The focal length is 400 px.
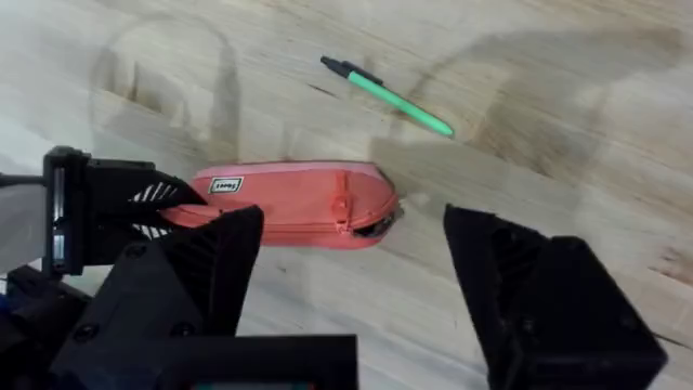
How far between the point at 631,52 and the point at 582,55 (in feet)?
0.123

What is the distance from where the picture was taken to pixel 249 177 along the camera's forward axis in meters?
0.406

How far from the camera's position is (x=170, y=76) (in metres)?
0.440

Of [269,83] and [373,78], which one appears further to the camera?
[269,83]

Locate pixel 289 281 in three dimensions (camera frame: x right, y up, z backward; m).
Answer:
(-0.073, -0.108, -0.467)

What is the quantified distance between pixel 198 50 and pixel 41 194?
0.209 m

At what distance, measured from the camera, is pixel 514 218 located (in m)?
0.387

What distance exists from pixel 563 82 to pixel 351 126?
0.197 meters

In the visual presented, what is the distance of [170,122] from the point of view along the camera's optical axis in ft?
1.489

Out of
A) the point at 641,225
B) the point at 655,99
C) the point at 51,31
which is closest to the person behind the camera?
the point at 655,99

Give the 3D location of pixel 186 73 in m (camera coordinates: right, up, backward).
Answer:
(-0.180, 0.128, -0.434)

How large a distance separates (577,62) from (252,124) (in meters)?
0.317

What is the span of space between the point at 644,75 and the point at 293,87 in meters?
0.315

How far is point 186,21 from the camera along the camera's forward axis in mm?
419

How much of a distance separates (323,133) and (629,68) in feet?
0.916

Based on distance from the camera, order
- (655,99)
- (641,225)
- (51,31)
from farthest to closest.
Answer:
1. (51,31)
2. (641,225)
3. (655,99)

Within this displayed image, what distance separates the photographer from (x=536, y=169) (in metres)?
0.371

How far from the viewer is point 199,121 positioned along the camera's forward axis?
0.444 m

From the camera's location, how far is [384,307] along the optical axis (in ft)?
1.461

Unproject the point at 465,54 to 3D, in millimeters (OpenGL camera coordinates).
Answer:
(104, 123, -362)

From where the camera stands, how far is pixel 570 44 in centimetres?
34.0

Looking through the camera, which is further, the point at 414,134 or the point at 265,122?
the point at 265,122

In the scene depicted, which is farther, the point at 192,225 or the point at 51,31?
the point at 51,31
